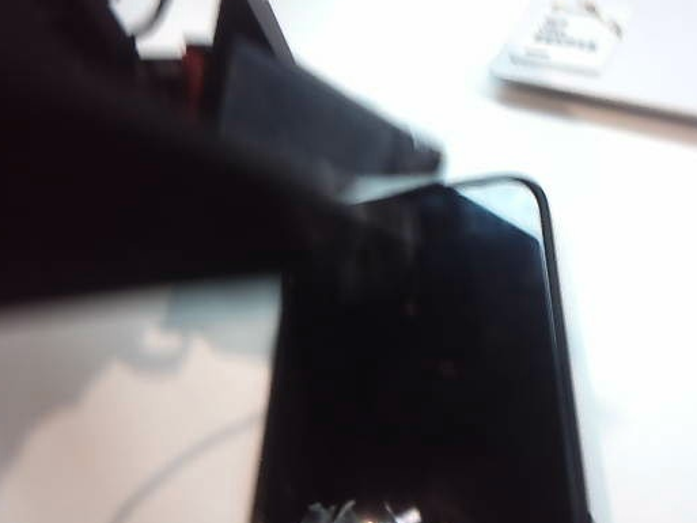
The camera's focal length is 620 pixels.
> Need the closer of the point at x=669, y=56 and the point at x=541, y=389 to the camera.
point at x=541, y=389
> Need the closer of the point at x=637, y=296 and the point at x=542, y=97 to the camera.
point at x=637, y=296
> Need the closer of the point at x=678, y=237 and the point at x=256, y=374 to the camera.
point at x=678, y=237
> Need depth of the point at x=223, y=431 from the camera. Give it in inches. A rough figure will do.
7
